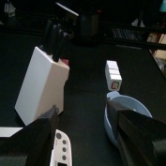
Prompt: Less than 20 inches from the camera: is that where the point at (x=136, y=57) is? Return a boolean.
Response: false

Prompt: Is the white scale near (x=62, y=160) more than 20 inches from where the picture was taken? Return a boolean.
Response: false

Prompt: Of the point at (x=84, y=70) and the point at (x=165, y=54), which has the smaller depth?
Response: Between the point at (x=84, y=70) and the point at (x=165, y=54), the one more in the foreground is the point at (x=84, y=70).

Prompt: Which is closer to the camera if you compare the point at (x=143, y=26) and the point at (x=68, y=143)?
Response: Of the two, the point at (x=143, y=26) and the point at (x=68, y=143), the one nearest the camera is the point at (x=68, y=143).

Prompt: Work out how far the point at (x=39, y=68) is from the camera's viewpoint. (Unit: inches) Round it.
Response: The point at (x=39, y=68) sits 13 inches from the camera.

Prompt: How far away from the viewer does the point at (x=80, y=65) sit (inches)? Round it.
Response: Relative to the camera, the point at (x=80, y=65) sits at a depth of 22 inches.

Prompt: How distant is the point at (x=136, y=57) from the white scale near (x=62, y=160) (inches)? Round it.
Response: The white scale near (x=62, y=160) and the point at (x=136, y=57) sit about 20 inches from each other.

